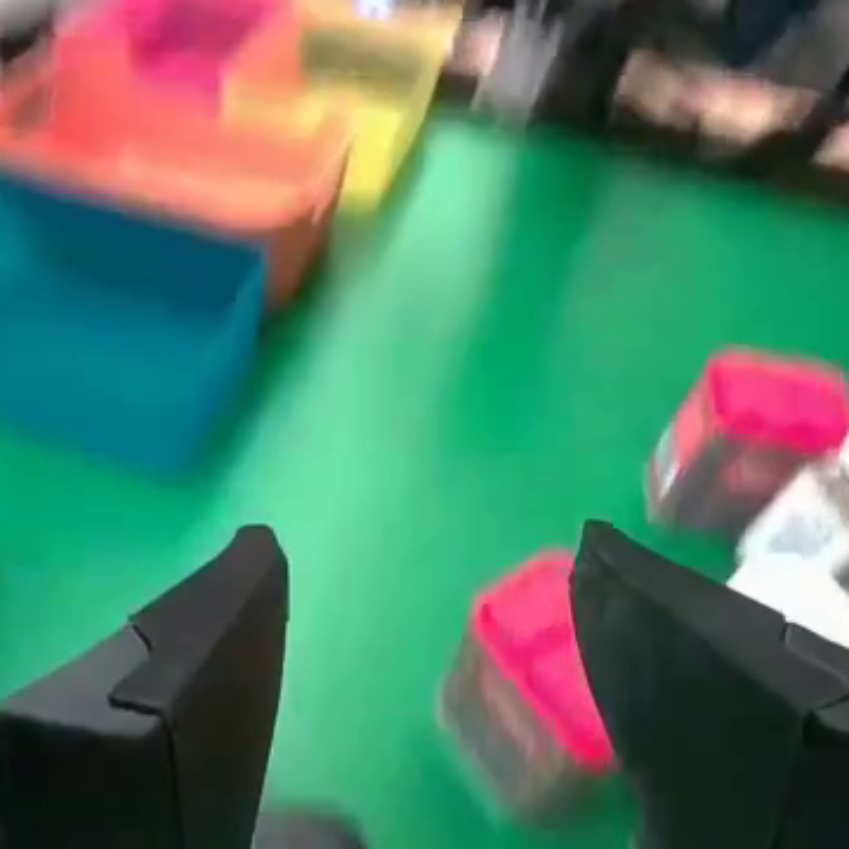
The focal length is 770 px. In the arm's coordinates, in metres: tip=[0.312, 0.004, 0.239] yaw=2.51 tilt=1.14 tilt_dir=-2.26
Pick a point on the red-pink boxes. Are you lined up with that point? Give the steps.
Red-pink boxes: at (748, 437)
Going straight down, the gripper lands: below the picture
Offset right in the picture ≈ 0.178 m
Offset up in the picture ≈ 0.172 m
Picture right, in the arm's axes = (cos(yaw), sin(yaw)) = (cos(2.51), sin(2.51)) = (-0.807, 0.590)
Picture up, in the arm's axes = (-sin(yaw), cos(yaw)) = (-0.590, -0.807)
Move = offset right × picture right + offset up × picture up = 0.178 × (-0.807, 0.590) + 0.172 × (-0.590, -0.807) = (-0.245, -0.034) m
Target = tip + move = (0.312, 0.004) + (-0.245, -0.034) = (0.067, -0.030) m
Length of the move = √((-0.245)² + (-0.034)²) = 0.247 m
Lined up (within 0.02 m)? 0.247 ≥ 0.02, so no
